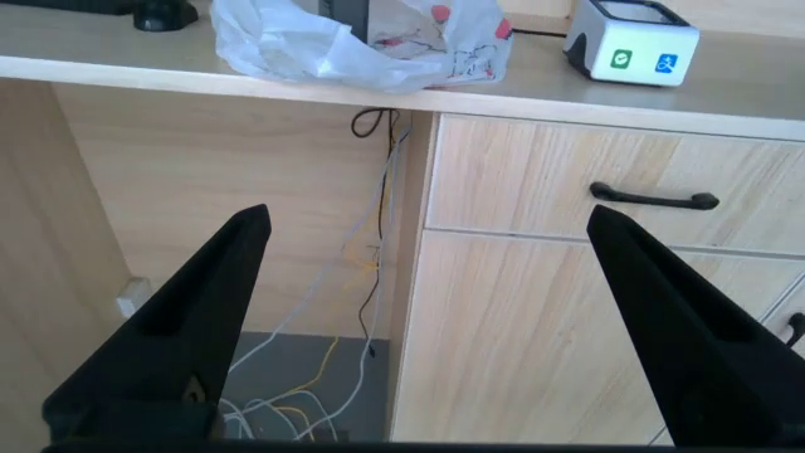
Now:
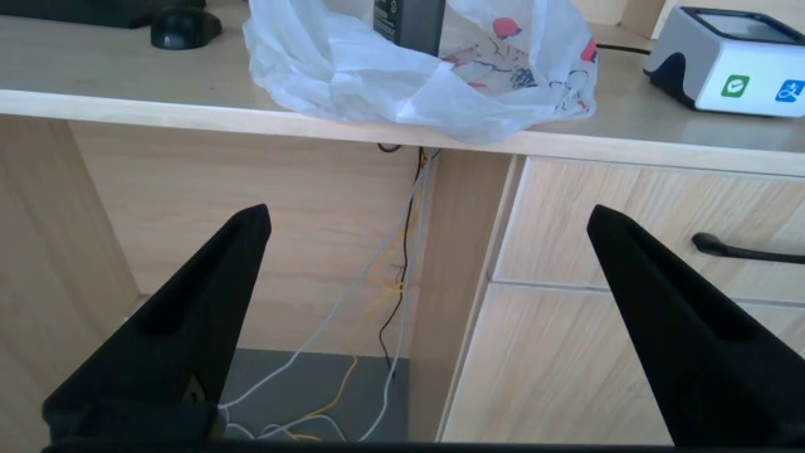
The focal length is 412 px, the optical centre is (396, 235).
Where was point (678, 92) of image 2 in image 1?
[582, 66]
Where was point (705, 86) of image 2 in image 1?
[597, 59]
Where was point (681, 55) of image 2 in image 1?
[584, 36]
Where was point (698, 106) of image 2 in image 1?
[593, 76]
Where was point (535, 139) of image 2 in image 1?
[445, 98]
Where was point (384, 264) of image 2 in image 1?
[360, 245]
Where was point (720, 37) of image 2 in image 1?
[606, 17]
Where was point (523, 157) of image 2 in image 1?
[439, 115]
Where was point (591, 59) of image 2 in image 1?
[505, 37]
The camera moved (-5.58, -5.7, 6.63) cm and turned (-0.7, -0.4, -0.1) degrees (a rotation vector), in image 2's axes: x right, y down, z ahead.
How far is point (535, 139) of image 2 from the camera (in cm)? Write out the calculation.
In image 1: (445, 98)
Lens distortion: small
Without the rotation = (445, 98) rotated by (0.7, 0.4, 0.1) degrees = (448, 92)
Parallax in x = 448 - 535 = -87 px
Pixels from centre = 448 - 396 = 52 px
Depth = (focal length × move right - pixels from centre × move ahead) / parallax = (412 × (-5.58) - 52 × 6.63) / (-87) = (-2298.96 - 344.76) / (-87) = -2643.72 / (-87) = 30.4 cm
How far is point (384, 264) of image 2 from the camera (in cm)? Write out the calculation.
In image 1: (360, 245)
Lens distortion: small
Without the rotation = (360, 245) rotated by (0.7, 0.4, 0.1) degrees = (363, 240)
Parallax in y = 240 - 264 = -24 px
Pixels from centre = 240 - 235 = 5 px
Depth = (focal length × move down - pixels from centre × move ahead) / parallax = (412 × (-5.7) - 5 × 6.63) / (-24) = (-2348.4 - 33.15) / (-24) = -2381.55 / (-24) = 99.2 cm
